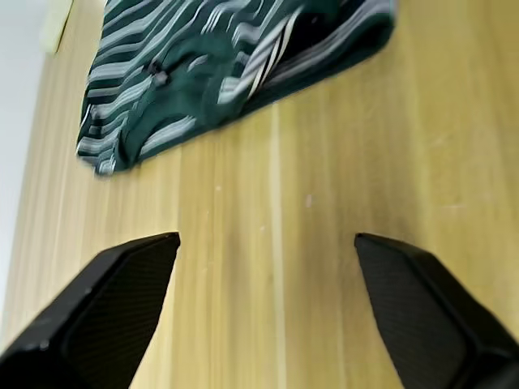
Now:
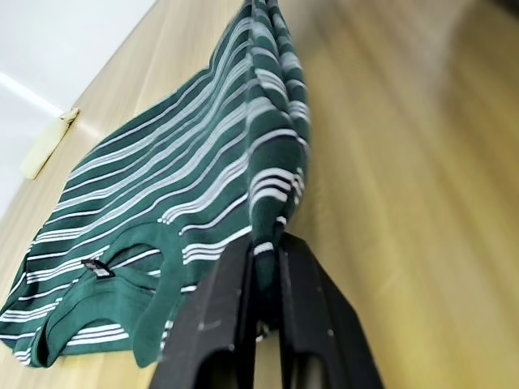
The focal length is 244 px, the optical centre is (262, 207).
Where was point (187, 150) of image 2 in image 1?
out of view
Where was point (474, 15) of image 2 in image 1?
out of view
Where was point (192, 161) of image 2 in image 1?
out of view
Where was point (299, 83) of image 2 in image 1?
out of view
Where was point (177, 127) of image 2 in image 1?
out of view
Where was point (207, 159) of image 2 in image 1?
out of view
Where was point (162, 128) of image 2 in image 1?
out of view
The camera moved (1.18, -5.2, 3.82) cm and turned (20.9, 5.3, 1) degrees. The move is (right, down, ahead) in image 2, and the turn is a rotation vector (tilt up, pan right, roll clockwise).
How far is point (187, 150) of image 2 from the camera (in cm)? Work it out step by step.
In image 1: out of view, so can't triangulate
Depth by eye ≈ 20.7 cm
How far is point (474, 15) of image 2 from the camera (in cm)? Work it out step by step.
In image 1: out of view, so can't triangulate
Depth by eye ≈ 12.9 cm
